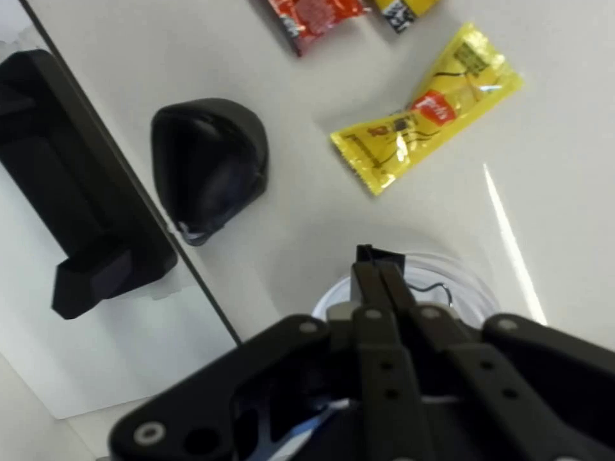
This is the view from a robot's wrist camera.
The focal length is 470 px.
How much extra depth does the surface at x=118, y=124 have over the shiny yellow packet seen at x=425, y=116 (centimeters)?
4.4 cm farther.
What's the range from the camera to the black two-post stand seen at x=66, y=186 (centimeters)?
About 25.1 cm.
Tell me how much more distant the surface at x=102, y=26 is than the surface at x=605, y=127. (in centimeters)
3.2 cm.
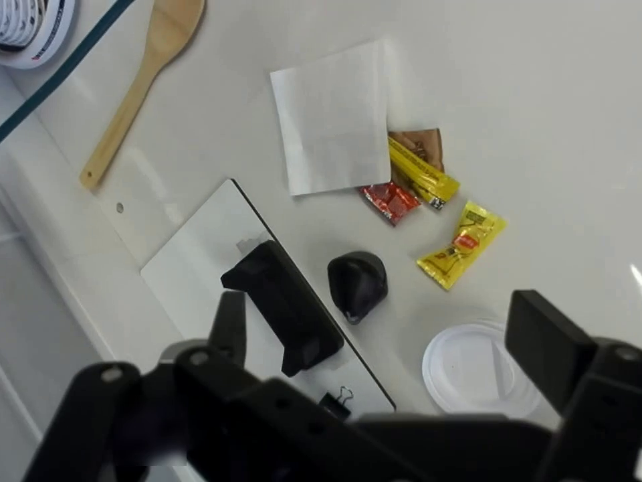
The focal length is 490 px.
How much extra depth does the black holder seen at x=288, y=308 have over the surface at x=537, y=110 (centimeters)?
12.0 cm farther.
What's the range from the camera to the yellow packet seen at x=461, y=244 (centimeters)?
About 42.9 cm.
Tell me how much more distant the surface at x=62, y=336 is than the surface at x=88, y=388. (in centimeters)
42.2 cm.
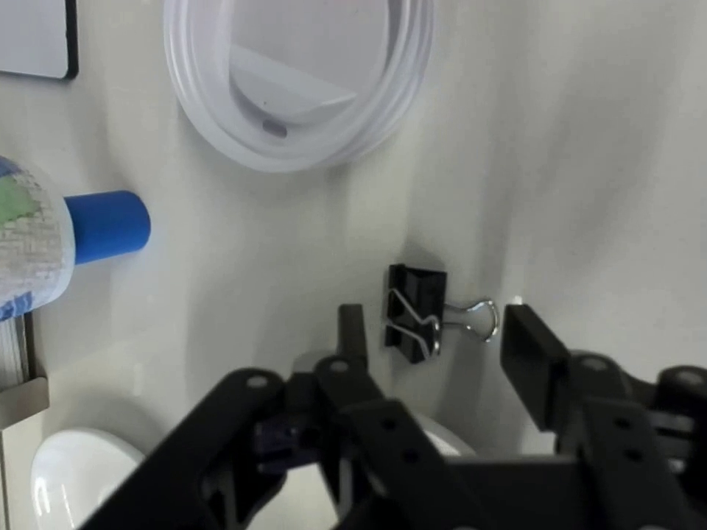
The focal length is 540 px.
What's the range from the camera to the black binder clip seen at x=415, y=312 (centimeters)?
About 19.3 cm.
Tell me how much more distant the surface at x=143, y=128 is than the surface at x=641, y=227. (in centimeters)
7.2 cm.
